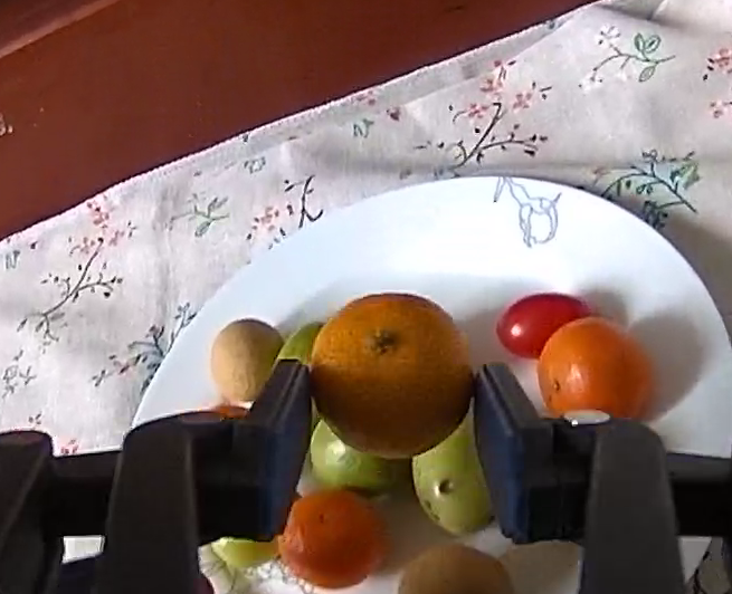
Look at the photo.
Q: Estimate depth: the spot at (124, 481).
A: 8.4 cm
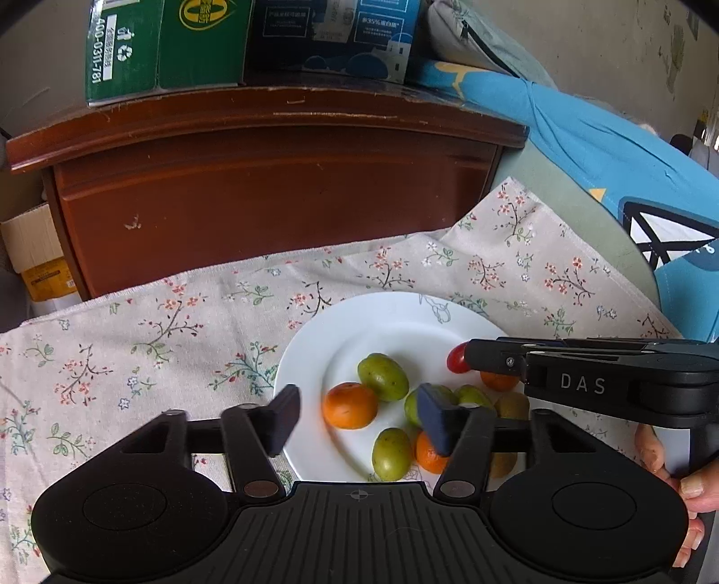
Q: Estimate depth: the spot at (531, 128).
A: 31.0 cm
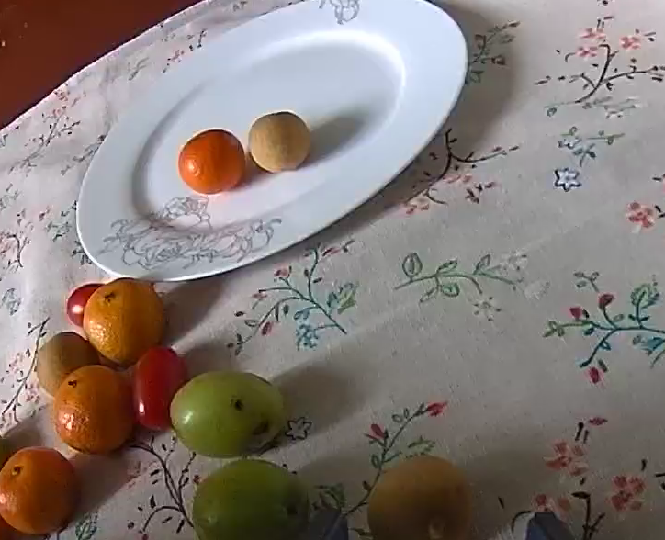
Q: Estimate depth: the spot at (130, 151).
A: 36.0 cm
